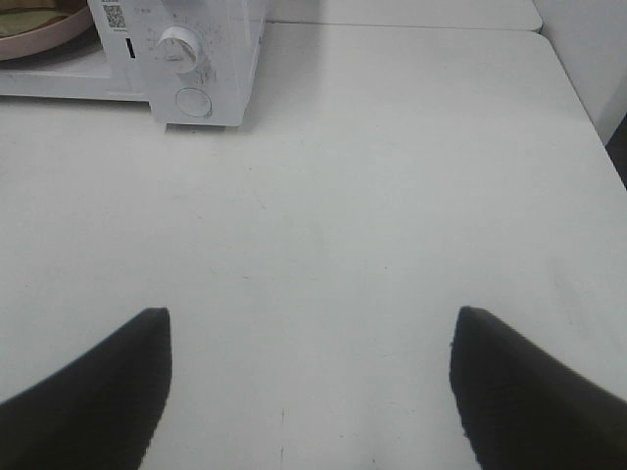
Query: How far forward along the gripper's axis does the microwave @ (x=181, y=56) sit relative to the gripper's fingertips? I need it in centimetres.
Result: Close to 36.1 centimetres.
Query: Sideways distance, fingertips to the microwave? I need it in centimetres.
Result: For the microwave: 11.0 centimetres to the left.
